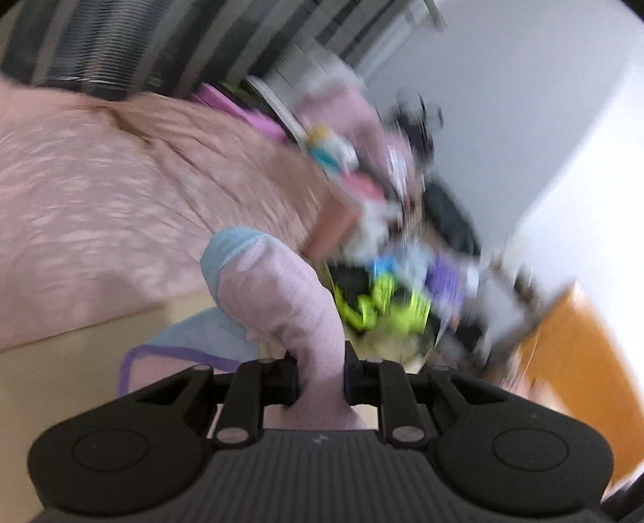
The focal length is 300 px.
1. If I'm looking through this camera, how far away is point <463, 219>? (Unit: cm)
87.9 cm
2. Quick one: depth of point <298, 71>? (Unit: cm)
67.7 cm
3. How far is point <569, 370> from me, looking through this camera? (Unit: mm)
1333 mm
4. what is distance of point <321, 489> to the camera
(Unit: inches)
1.8 in
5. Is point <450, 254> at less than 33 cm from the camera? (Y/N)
N
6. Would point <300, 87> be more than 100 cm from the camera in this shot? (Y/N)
N
